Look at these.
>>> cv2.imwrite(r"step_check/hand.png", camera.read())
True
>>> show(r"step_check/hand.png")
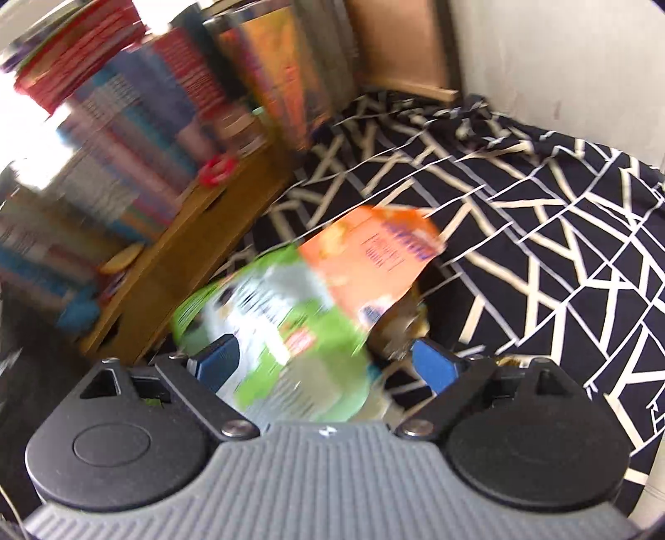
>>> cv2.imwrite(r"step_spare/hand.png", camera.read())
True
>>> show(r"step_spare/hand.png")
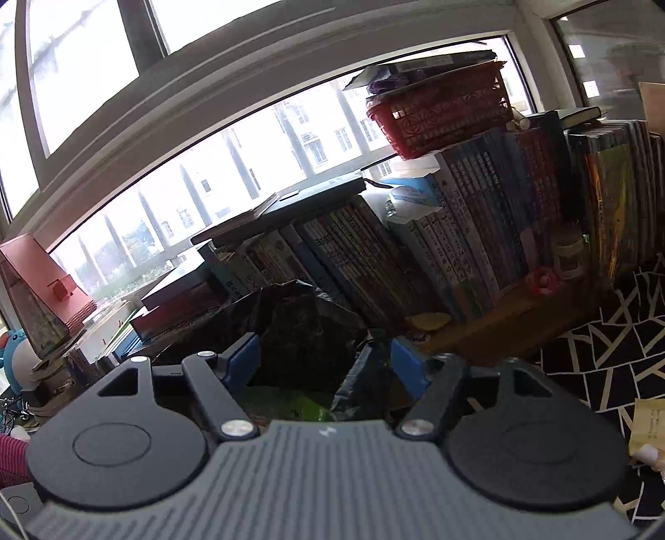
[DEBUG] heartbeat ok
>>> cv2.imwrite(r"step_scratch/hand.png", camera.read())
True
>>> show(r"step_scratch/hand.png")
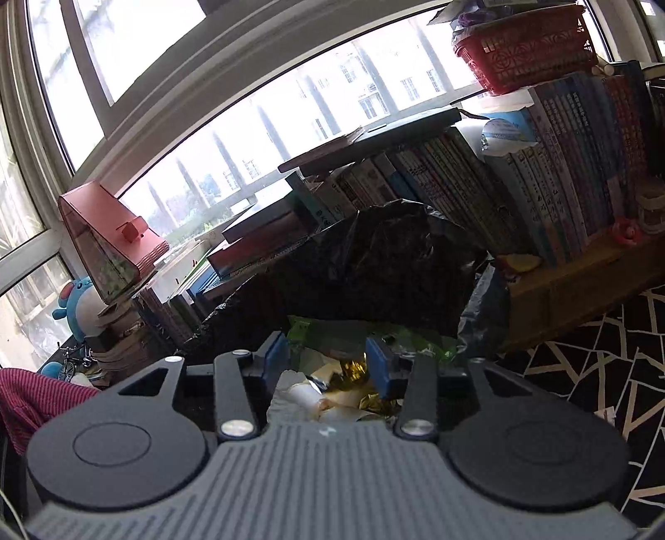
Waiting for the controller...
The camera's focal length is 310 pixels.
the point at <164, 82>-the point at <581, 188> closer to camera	The point at <581, 188>
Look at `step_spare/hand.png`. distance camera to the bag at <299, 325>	28cm
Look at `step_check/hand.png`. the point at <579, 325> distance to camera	21cm
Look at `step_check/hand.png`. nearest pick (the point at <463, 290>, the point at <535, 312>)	The point at <535, 312>
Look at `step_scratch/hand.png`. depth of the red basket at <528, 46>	25cm
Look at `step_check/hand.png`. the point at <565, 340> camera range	21cm
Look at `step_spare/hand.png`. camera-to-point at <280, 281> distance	41cm
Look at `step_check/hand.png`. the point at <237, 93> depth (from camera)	37cm
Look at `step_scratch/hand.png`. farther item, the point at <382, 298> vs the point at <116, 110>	The point at <116, 110>
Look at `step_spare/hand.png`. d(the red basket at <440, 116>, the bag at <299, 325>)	31cm
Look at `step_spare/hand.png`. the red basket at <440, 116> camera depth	35cm
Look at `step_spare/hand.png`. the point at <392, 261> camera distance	41cm
